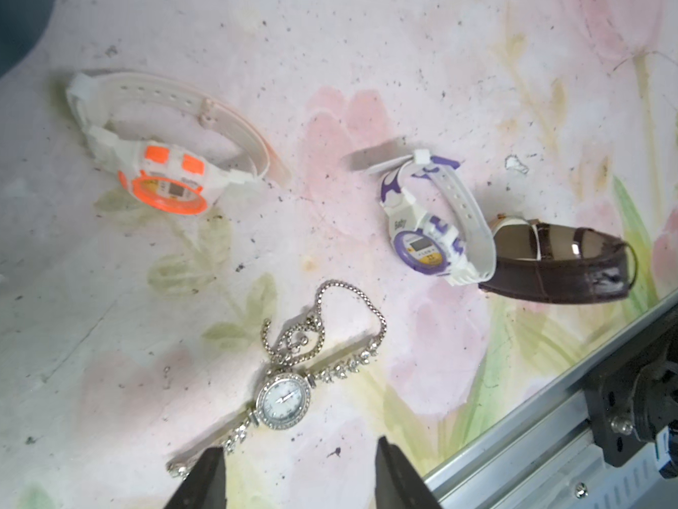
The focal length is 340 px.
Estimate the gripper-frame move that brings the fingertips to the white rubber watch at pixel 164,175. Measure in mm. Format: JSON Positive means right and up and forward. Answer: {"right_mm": -42, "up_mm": 66, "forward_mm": 46}
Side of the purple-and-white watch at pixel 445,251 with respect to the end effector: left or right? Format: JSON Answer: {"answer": "right"}
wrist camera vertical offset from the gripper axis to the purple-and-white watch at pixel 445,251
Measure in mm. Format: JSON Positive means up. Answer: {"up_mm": 31}
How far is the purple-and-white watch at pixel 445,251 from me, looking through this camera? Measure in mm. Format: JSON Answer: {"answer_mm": 145}
